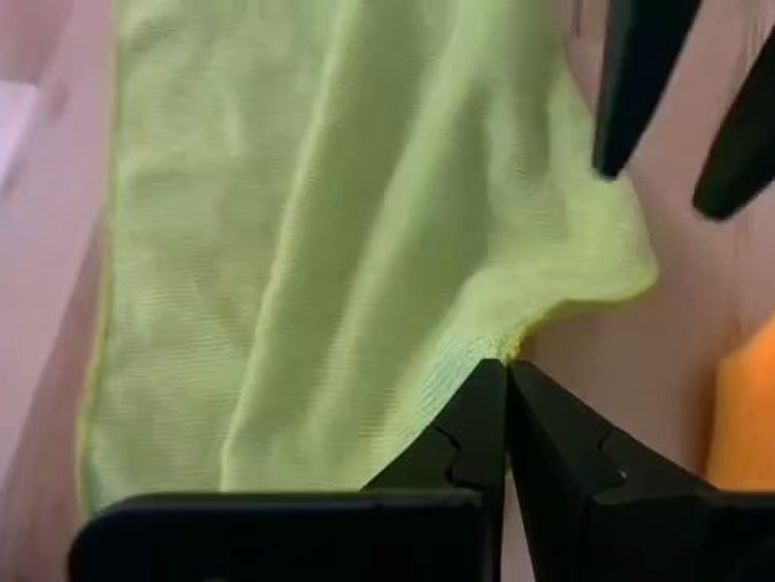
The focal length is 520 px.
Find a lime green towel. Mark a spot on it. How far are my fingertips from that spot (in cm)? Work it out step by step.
Where the fingertips would meet: pixel (514, 387), depth: about 11.0 cm
Lime green towel: pixel (367, 215), depth: about 21.3 cm
Forward = object depth - fingertip depth = 21.3 - 11.0 = 10.3 cm
Right of the fingertips: about -5.0 cm
Down from the fingertips: about -5.1 cm
Straight-line distance = sqrt(forward^2 + right^2 + down^2) = sqrt(10.3^2 + (-5.0)^2 + (-5.1)^2) = 12.5 cm
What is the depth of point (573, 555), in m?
0.065
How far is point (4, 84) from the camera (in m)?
0.223
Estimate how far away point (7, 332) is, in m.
0.199
